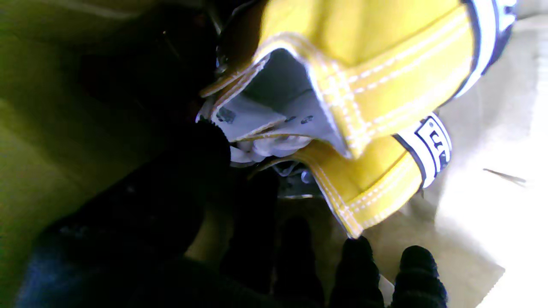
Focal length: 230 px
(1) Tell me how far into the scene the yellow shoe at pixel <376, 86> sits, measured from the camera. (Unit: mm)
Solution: 64 mm.
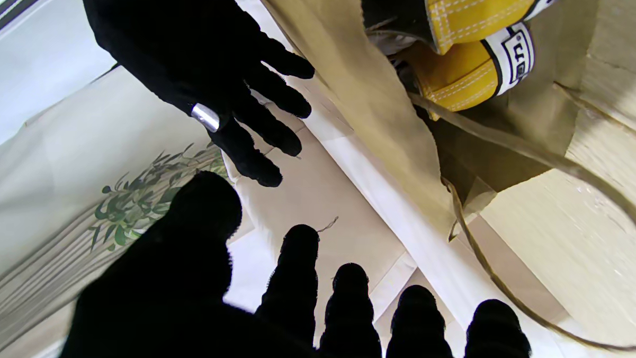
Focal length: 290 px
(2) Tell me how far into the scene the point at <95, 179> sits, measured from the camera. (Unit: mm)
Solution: 833 mm.
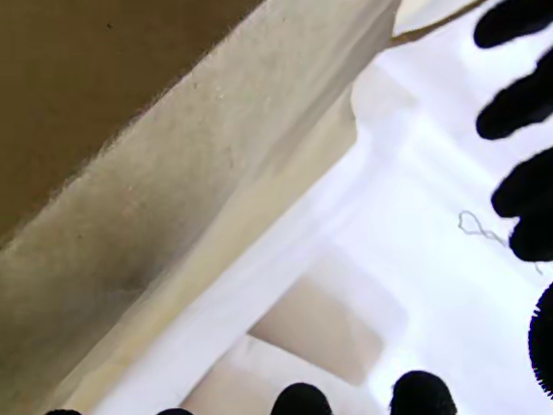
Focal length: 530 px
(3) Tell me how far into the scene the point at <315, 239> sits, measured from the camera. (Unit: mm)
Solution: 617 mm.
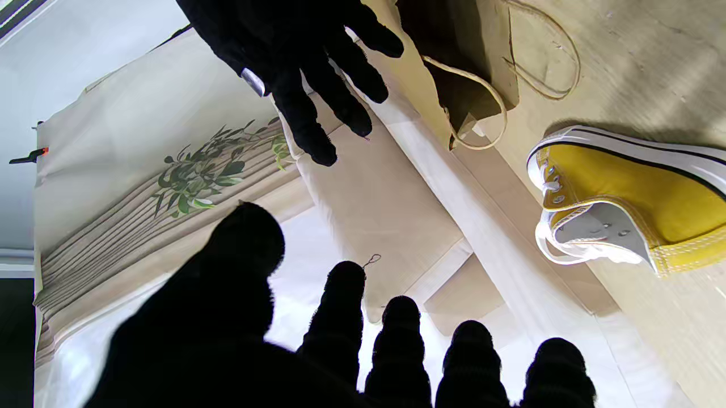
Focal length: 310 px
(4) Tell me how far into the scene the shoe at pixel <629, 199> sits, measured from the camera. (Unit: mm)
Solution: 208 mm.
